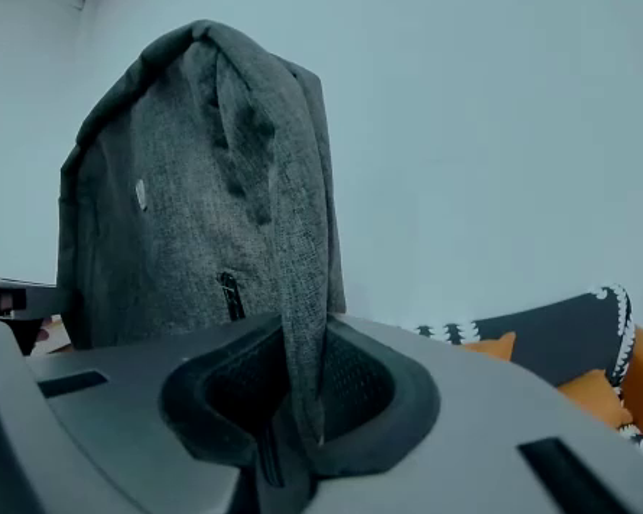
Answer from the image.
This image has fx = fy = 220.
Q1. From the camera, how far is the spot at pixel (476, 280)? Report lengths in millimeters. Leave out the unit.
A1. 445

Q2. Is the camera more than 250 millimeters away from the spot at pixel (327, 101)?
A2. yes

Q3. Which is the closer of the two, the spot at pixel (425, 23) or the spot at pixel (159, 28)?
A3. spot at pixel (425, 23)

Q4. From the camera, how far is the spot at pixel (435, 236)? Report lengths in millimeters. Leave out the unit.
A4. 437

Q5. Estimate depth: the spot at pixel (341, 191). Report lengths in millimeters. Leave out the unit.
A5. 456

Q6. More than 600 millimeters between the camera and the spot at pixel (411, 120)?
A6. no

